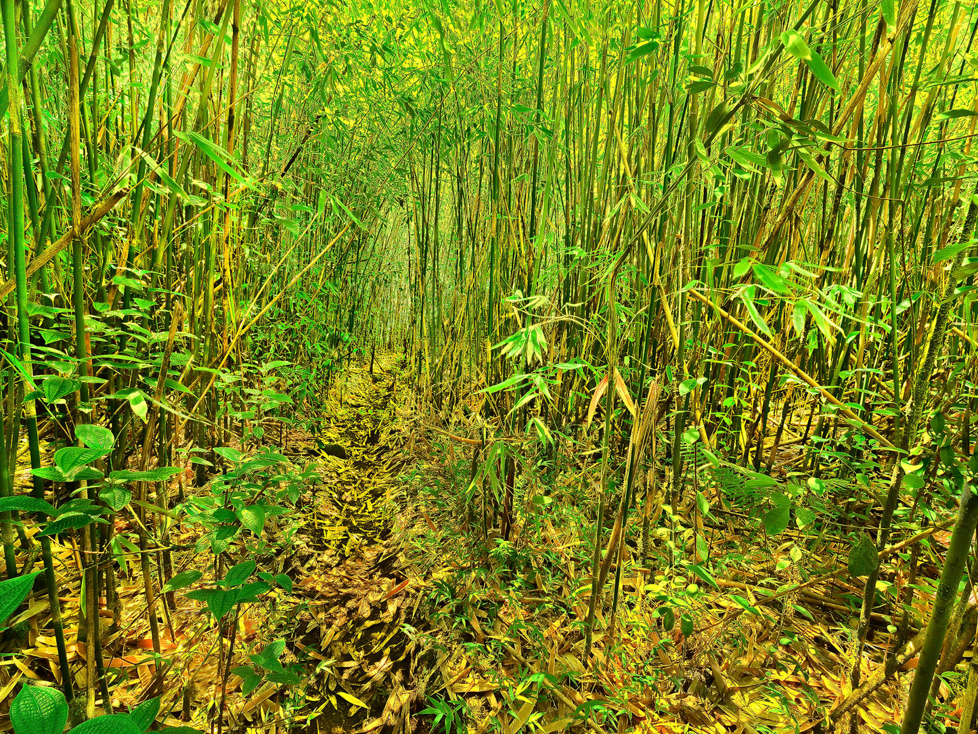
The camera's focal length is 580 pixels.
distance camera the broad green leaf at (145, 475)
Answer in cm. ~111.7 cm
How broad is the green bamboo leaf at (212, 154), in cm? ~2.9 cm
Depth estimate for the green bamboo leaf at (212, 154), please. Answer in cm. ~110.4 cm
